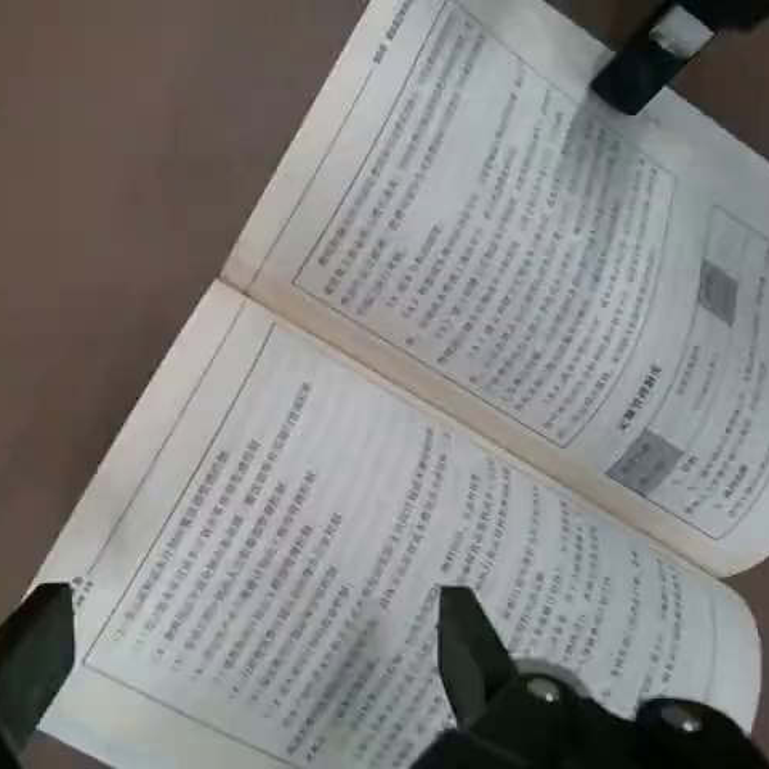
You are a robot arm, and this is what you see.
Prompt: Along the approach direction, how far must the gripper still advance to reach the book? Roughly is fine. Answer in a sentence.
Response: It's 7 cm.

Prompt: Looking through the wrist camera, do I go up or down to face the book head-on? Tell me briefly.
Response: Needs to go up.

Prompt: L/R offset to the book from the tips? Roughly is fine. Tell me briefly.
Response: 8 cm right, approximately.

